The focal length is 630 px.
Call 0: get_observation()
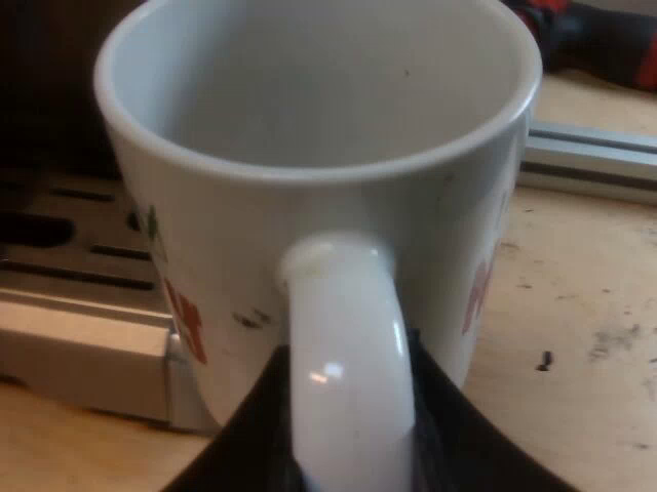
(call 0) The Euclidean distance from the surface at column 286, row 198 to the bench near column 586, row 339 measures twenty-seven centimetres.
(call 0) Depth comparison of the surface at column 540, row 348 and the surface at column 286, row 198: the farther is the surface at column 540, row 348.
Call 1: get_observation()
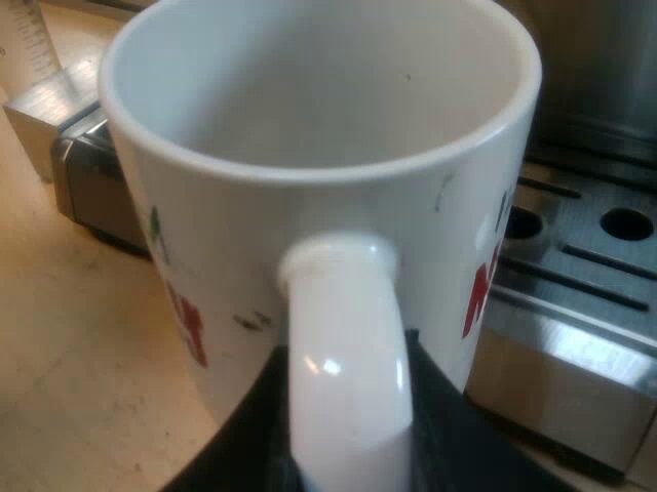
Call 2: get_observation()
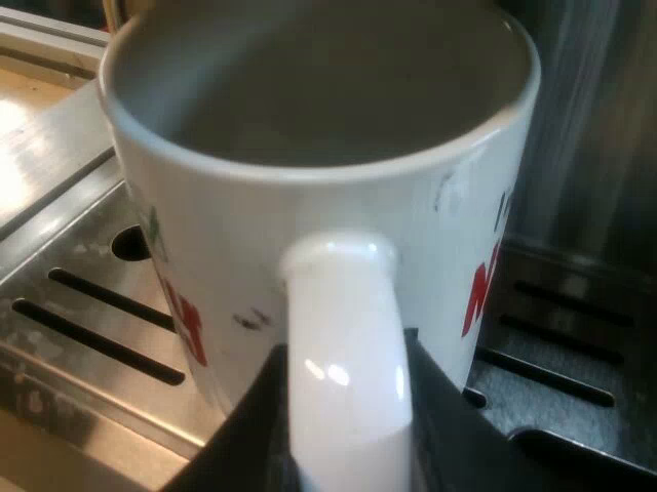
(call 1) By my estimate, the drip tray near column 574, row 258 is twenty-three centimetres from the camera.
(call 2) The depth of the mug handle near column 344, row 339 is nine centimetres.
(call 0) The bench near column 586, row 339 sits thirty-two centimetres from the camera.
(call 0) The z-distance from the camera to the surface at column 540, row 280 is thirty-five centimetres.
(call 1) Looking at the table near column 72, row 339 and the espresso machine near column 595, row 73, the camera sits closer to the espresso machine.
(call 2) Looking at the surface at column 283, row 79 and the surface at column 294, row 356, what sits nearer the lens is the surface at column 294, row 356.
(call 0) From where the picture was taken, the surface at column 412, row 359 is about nine centimetres away.
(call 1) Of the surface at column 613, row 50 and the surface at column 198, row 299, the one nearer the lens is the surface at column 198, row 299.
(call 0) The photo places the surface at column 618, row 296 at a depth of thirty-four centimetres.
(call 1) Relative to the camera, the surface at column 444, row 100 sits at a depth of seventeen centimetres.
